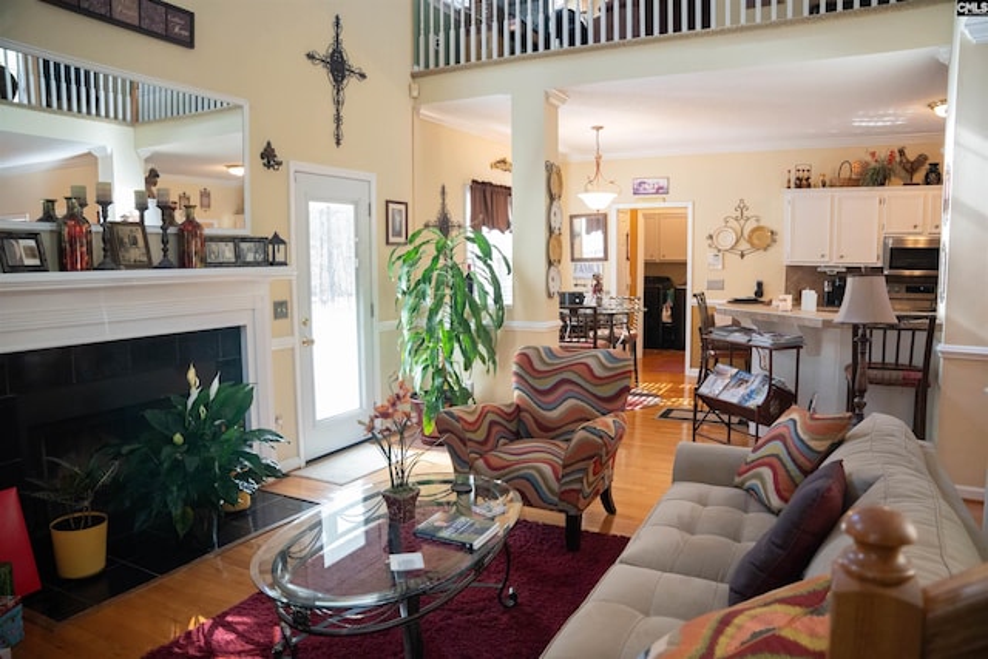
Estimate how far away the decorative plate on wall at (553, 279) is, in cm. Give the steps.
Edge pixels: (553, 264), (553, 297)
True size ~ 26.9 cm
Size in the image = 297 - 264 = 33 px
Focal length ~ 700 px
Depth = focal length * true size / size in the image = 700 * 26.9 / 33 = 570.6 cm
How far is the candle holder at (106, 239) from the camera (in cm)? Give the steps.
Edge pixels: (107, 200), (107, 270)
True size ~ 34.4 cm
Size in the image = 270 - 200 = 70 px
Depth = focal length * true size / size in the image = 700 * 34.4 / 70 = 344.0 cm
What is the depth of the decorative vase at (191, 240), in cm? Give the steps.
Edge pixels: (191, 204), (191, 268)
True size ~ 35.9 cm
Size in the image = 268 - 204 = 64 px
Depth = focal length * true size / size in the image = 700 * 35.9 / 64 = 392.7 cm
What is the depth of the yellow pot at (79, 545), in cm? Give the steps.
Edge pixels: (79, 512), (79, 579)
True size ~ 31.0 cm
Size in the image = 579 - 512 = 67 px
Depth = focal length * true size / size in the image = 700 * 31.0 / 67 = 323.9 cm
